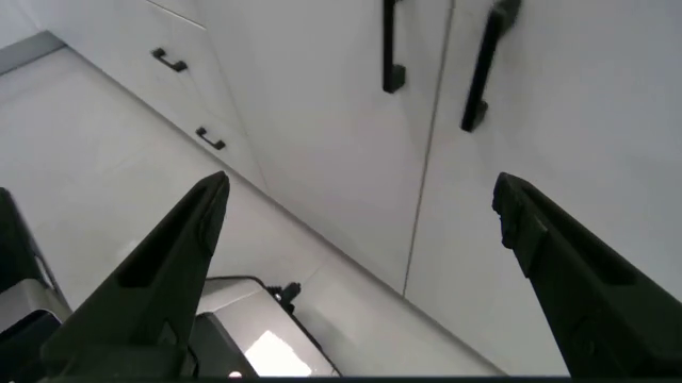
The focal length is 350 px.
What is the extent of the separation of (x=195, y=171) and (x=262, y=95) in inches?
24.54

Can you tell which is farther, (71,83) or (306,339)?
(71,83)

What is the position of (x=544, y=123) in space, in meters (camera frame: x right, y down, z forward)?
(0.141, -0.047, 0.238)

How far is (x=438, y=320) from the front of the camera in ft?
2.086

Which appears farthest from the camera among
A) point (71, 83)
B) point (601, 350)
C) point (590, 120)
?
point (71, 83)

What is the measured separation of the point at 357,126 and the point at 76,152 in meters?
1.203

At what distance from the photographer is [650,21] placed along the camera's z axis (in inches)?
6.47

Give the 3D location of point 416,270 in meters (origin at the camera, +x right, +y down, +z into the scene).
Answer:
(0.123, 0.126, 0.560)

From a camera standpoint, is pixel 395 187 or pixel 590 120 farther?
pixel 395 187

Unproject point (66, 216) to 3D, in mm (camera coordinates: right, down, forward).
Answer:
(-811, 71, 1030)

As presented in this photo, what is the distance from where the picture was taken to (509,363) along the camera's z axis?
21.26 inches

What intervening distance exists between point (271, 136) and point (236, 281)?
26.2 cm

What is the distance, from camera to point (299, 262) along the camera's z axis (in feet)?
2.794

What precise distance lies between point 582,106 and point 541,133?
3.4 cm

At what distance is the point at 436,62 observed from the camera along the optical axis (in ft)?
0.882

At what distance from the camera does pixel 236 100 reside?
635 mm

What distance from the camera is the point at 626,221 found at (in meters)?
0.241

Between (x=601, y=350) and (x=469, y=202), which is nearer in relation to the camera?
(x=601, y=350)

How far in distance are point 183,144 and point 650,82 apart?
1.172 metres

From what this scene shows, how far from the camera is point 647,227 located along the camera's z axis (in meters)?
0.233

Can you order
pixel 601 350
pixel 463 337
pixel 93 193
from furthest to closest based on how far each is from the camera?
1. pixel 93 193
2. pixel 463 337
3. pixel 601 350

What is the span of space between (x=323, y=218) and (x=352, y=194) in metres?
0.196

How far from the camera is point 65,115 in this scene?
1304 millimetres
